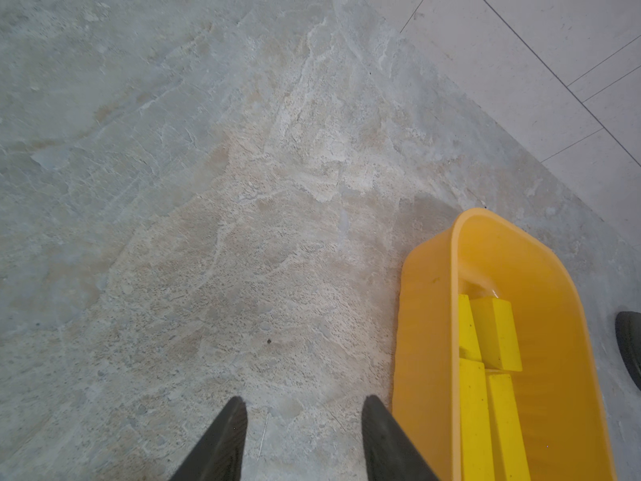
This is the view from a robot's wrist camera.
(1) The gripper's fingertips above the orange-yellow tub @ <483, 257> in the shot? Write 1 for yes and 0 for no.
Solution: 0
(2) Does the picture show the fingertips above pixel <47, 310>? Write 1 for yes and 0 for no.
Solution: 0
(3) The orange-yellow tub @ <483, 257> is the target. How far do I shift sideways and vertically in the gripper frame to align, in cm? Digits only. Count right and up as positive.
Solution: (+17.0, -3.3)
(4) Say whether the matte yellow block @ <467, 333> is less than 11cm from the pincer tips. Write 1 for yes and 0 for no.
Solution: 0
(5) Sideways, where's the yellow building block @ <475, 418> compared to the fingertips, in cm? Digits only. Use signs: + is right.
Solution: +13.0
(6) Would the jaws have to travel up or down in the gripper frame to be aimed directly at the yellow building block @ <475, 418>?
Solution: down
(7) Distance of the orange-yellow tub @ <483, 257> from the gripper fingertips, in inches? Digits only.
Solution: 9.4
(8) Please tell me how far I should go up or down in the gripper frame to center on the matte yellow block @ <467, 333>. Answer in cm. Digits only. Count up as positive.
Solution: -7.5
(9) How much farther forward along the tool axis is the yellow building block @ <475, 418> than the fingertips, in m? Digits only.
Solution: 0.068
